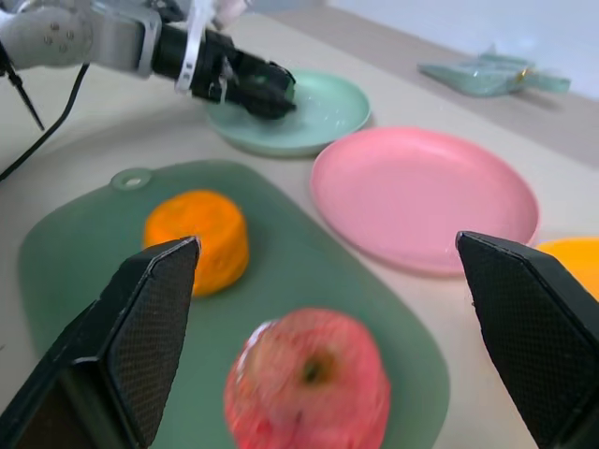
Between the surface at x=163, y=361 and the surface at x=496, y=143, the distance is 0.448 m.
The direct distance between the surface at x=149, y=349 and the surface at x=303, y=137 works out to 0.373 m.
In this image, the depth of the surface at x=181, y=210 is roughly 0.244 m.
From the look of it, the surface at x=163, y=361 is 0.073 m from the camera.
The distance from the camera to the surface at x=303, y=137 comes out to 0.418 m.
A straight line from the surface at x=292, y=417 to the surface at x=181, y=210 would be 0.152 m long.
